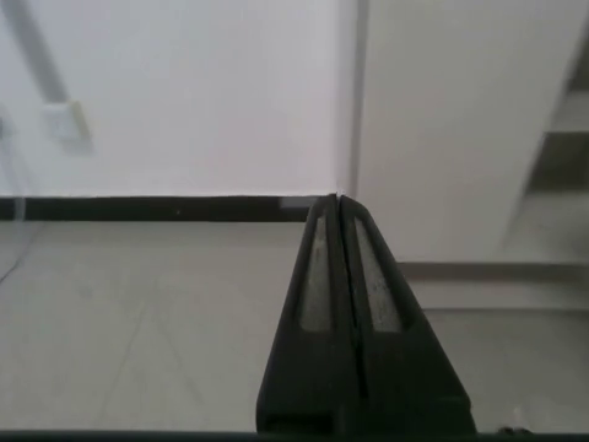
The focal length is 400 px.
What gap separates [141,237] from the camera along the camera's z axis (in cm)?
98.7

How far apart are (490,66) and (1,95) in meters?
0.960

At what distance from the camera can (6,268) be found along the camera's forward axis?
0.945m

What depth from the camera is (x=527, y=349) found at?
29.85 inches

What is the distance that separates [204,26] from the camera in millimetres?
767

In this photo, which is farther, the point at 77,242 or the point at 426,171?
the point at 77,242

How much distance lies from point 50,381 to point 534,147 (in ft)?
3.048

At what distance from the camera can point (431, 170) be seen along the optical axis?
1.978 ft

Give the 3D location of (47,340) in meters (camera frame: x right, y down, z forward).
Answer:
(-0.508, 0.245, 0.807)

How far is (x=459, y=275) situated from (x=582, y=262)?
226 millimetres

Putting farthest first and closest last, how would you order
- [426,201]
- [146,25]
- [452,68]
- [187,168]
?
[187,168] > [146,25] > [426,201] > [452,68]

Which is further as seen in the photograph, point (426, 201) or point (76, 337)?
point (76, 337)

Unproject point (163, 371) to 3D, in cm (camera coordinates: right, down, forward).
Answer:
(-25.1, 28.6, 74.9)

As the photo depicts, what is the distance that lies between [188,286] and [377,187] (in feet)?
1.619

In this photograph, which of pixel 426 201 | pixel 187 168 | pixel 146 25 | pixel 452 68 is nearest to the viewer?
pixel 452 68

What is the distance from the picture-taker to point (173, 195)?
3.259ft

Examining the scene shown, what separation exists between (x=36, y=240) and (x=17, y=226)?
3.36 inches

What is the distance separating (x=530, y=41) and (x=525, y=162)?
178mm

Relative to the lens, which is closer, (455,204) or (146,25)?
(455,204)

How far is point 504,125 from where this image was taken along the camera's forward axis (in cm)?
55.4

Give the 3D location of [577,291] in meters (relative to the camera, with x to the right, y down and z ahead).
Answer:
(0.610, 0.153, 0.829)

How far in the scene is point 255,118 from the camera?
0.868 meters

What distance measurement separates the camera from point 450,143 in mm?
574
